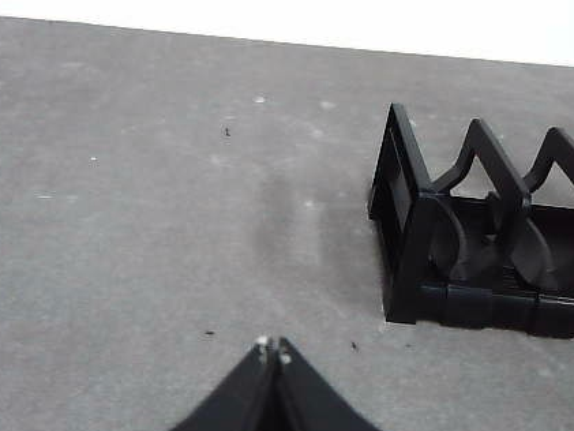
What's the range from the camera to pixel 194,117? 52.7 cm
Determine whether pixel 194,63 or pixel 394,348 is closer to the camera. pixel 394,348
Can you tell how far pixel 570,363 is from the camera? 31.7 cm
From the camera, how far is pixel 93,370? 27.7 cm
Which of pixel 364,132 and pixel 558,225 is at the greater distance from the camera? pixel 364,132
Say how far pixel 194,117 is from pixel 558,225. 29.7 cm
